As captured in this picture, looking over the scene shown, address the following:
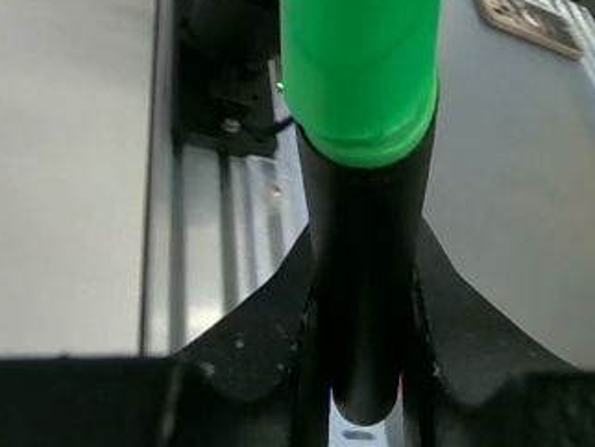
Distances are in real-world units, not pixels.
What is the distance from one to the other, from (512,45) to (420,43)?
76.4 cm

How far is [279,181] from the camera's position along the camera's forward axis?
0.480 meters

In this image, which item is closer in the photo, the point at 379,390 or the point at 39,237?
the point at 379,390

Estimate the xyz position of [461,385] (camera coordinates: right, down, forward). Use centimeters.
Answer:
(1.6, 1.6, 7.1)

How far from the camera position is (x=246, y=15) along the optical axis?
0.470 m

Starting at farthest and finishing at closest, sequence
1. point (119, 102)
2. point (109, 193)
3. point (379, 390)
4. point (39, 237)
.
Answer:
point (119, 102) → point (109, 193) → point (39, 237) → point (379, 390)

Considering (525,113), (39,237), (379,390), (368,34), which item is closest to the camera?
(368,34)

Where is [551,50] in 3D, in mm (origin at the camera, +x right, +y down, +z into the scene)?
(297, -201, 807)

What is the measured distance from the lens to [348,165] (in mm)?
75

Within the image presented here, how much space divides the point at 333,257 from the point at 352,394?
35mm

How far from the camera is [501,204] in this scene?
0.581 meters

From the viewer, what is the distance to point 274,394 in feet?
0.225

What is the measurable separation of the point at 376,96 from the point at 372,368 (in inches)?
2.07

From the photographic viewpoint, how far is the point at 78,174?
41.3 cm

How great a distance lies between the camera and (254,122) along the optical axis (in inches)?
19.15

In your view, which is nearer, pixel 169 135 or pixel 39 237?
pixel 39 237

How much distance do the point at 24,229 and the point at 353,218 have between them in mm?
329

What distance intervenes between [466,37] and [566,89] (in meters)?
0.133

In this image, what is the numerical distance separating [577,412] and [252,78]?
1.612 ft

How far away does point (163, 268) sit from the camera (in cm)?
40.3

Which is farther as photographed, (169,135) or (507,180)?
(507,180)

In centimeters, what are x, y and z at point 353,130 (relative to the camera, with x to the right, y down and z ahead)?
(0.6, -0.9, 7.1)

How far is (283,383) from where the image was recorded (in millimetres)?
74
